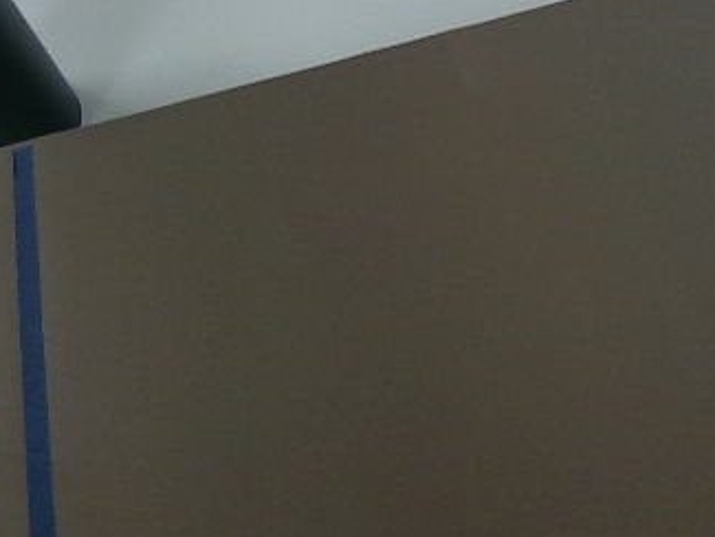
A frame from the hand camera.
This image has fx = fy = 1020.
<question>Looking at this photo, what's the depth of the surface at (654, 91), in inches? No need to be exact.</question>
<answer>It's 16 inches away.</answer>
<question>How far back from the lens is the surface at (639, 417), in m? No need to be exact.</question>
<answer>It's about 0.36 meters away.</answer>
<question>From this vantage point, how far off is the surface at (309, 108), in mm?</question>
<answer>About 437 millimeters.</answer>
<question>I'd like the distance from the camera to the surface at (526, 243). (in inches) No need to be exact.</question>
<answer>It's about 16 inches away.</answer>
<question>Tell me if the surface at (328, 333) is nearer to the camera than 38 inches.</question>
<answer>Yes.</answer>
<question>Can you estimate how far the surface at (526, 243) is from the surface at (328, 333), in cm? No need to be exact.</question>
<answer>Close to 8 centimeters.</answer>
